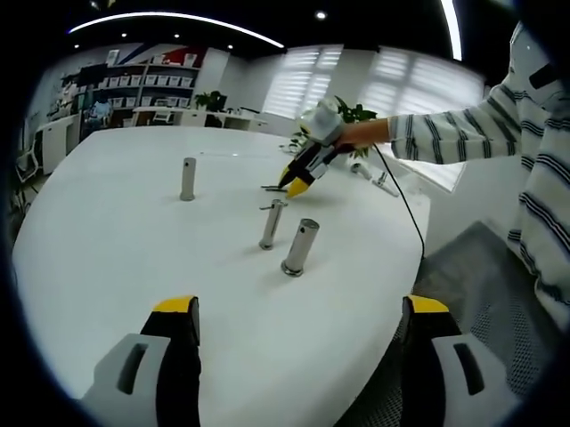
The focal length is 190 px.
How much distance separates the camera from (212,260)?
18.4cm

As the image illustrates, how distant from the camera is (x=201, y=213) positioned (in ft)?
0.80

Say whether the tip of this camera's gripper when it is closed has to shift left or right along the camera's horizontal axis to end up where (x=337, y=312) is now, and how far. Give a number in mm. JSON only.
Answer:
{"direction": "right", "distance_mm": 37}

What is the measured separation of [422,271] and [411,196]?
3.008 feet

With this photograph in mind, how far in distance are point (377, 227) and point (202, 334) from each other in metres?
0.40

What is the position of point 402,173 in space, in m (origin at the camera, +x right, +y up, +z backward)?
(1.343, 0.565, -2.140)

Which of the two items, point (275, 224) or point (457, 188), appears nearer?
point (275, 224)

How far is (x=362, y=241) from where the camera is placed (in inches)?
12.86

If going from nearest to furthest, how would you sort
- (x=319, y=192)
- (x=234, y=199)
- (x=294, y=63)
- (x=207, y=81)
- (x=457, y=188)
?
(x=234, y=199)
(x=319, y=192)
(x=457, y=188)
(x=294, y=63)
(x=207, y=81)

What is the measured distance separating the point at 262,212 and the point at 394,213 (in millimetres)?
454

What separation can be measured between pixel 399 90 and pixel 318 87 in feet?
4.83

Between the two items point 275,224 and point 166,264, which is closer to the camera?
point 166,264

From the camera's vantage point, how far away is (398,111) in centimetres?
201.1

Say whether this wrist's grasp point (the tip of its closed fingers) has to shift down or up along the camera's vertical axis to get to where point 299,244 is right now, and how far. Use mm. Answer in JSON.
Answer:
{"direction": "up", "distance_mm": 32}

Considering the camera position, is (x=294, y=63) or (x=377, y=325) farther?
(x=294, y=63)

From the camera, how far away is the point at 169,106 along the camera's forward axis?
3.18 metres

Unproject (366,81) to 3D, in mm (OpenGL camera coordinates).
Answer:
(1039, 2082, -2196)

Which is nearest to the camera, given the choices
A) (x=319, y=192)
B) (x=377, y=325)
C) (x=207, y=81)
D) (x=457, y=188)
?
(x=377, y=325)

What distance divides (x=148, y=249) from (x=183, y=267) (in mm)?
51

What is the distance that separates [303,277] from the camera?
20.9 cm

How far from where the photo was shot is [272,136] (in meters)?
1.23

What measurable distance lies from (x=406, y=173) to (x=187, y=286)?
254.2 centimetres

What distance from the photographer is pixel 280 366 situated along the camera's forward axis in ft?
0.36

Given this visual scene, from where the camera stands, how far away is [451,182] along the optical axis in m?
1.73

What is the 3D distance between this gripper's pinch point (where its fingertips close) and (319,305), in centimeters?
7.3

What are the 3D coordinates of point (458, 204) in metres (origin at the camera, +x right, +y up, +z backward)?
(1.919, 0.160, -1.663)

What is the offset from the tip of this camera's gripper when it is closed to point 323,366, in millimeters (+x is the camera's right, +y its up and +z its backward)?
(17, -65, -3)
